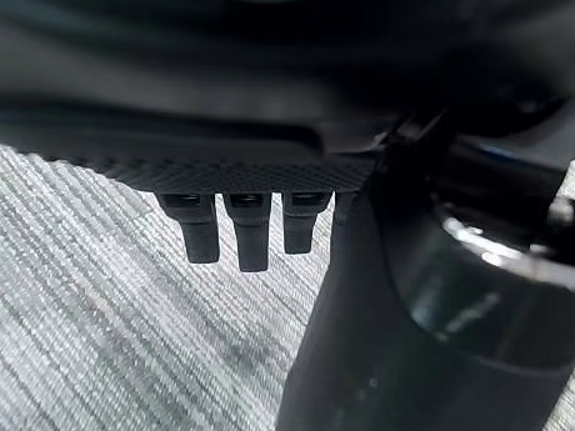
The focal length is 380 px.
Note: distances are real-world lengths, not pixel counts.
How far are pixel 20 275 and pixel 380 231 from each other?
21.0cm

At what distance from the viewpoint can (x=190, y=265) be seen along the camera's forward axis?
0.750 feet

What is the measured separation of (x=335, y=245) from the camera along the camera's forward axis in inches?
2.98

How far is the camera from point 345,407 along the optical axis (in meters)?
0.06

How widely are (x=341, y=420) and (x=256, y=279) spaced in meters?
0.17

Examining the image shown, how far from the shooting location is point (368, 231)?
0.06m

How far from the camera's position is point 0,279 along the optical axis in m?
0.20

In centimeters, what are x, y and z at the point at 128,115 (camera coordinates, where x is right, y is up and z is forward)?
(-2.3, 1.5, 5.7)

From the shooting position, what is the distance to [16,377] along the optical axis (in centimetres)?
17.7

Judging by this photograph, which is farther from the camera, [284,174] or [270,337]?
[270,337]

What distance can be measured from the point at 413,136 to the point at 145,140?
0.04 m

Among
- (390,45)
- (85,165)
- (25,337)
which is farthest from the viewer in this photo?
(25,337)

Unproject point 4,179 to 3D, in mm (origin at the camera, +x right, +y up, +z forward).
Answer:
(-163, 20, 225)

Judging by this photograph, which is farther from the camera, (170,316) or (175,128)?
(170,316)

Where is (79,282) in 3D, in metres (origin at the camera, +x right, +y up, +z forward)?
(-0.112, -0.037, 0.207)

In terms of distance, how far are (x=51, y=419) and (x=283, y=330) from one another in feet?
0.38

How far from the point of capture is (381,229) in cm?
6.1

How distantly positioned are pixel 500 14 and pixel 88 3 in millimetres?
47

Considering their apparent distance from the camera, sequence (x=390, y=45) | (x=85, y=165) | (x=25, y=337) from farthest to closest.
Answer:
(x=25, y=337), (x=85, y=165), (x=390, y=45)

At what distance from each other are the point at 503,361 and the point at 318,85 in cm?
4.6

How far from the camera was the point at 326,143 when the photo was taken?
0.06 m

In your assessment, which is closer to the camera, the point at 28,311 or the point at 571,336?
the point at 571,336

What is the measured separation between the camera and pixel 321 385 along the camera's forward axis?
0.215 feet
